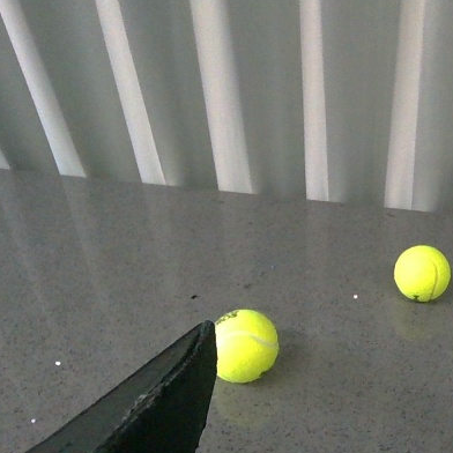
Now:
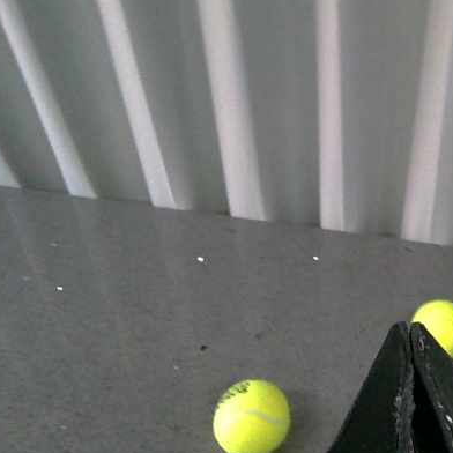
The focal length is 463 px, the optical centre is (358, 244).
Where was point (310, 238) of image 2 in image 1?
[296, 207]
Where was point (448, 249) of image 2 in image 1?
[429, 214]
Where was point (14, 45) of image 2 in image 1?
[6, 21]
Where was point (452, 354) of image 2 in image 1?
[433, 292]
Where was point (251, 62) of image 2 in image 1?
[237, 34]
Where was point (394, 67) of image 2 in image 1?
[372, 34]
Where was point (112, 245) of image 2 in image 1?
[103, 215]
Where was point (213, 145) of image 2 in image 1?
[201, 118]
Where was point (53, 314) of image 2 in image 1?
[46, 272]
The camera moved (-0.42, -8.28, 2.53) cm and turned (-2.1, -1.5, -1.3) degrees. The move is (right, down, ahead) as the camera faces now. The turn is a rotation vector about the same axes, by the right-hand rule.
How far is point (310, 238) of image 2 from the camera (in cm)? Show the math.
In image 1: (296, 207)
Lens distortion: small
With the camera's turn undone = (296, 207) rotated by (2.1, 1.5, 1.3) degrees = (309, 189)
Parallax in y = 189 - 238 = -49 px
Pixels from centre = 189 - 244 = -55 px
Depth = (focal length · move down - pixels from centre · move ahead) / parallax = (463 · (-8.28) - (-55) · 2.53) / (-49) = (-3833.64 - (-139.15)) / (-49) = -3694.49 / (-49) = 75.4 cm
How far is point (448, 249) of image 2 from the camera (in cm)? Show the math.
In image 1: (429, 214)
Lens distortion: small
With the camera's turn undone = (429, 214) rotated by (2.1, 1.5, 1.3) degrees = (443, 199)
Parallax in y = 199 - 249 = -50 px
Pixels from centre = 199 - 244 = -45 px
Depth = (focal length · move down - pixels from centre · move ahead) / parallax = (463 · (-8.28) - (-45) · 2.53) / (-50) = (-3833.64 - (-113.85)) / (-50) = -3719.79 / (-50) = 74.4 cm
